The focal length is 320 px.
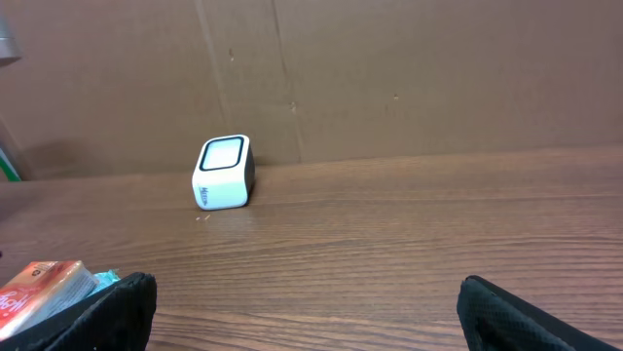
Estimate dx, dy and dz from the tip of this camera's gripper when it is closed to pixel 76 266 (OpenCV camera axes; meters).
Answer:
(-0.158, 0.028, 0.118)

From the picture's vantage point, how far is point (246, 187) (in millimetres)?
523

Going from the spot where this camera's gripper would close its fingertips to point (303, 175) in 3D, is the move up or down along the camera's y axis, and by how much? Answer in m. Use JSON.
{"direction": "up", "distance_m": 0.032}

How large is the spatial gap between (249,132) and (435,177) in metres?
0.372

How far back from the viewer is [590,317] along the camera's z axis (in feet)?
0.867

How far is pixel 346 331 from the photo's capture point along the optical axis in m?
0.288

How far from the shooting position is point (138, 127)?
2.336 feet

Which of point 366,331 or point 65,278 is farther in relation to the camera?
point 366,331

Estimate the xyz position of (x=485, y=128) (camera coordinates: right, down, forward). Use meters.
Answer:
(0.313, -0.082, 0.557)

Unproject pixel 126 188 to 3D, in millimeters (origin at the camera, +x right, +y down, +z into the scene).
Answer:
(-397, 31, 682)

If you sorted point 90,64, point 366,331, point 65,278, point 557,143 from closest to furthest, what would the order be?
point 65,278, point 366,331, point 557,143, point 90,64

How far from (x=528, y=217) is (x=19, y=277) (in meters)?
0.507

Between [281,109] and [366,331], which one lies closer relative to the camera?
[366,331]

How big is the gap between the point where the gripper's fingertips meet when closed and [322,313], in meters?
0.239

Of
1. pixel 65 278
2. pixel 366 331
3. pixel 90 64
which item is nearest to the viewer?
pixel 65 278

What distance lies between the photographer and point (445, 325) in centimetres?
27.8

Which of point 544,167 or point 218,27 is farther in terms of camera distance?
point 218,27

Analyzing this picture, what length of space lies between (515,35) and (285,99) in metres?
0.394

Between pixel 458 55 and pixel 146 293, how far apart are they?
56.5 centimetres

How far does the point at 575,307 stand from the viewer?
27.5cm

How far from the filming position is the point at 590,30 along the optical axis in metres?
0.466

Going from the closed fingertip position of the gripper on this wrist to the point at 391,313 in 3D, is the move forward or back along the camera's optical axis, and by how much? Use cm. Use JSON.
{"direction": "forward", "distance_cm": 20.3}

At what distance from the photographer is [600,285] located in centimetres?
29.1

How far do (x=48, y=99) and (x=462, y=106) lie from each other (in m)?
0.901

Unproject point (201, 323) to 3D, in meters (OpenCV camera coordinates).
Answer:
(-0.109, 0.153, 0.322)

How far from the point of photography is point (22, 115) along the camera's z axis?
0.769 metres

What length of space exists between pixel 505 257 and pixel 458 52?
1.117 feet
